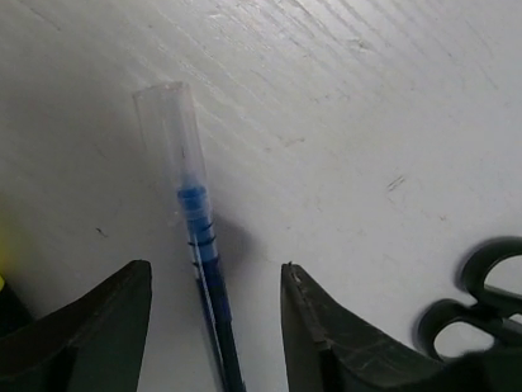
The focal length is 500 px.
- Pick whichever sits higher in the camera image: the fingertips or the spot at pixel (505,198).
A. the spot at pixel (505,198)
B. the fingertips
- A
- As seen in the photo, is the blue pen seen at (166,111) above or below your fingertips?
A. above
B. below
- A
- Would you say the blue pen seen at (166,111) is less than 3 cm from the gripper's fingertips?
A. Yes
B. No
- B
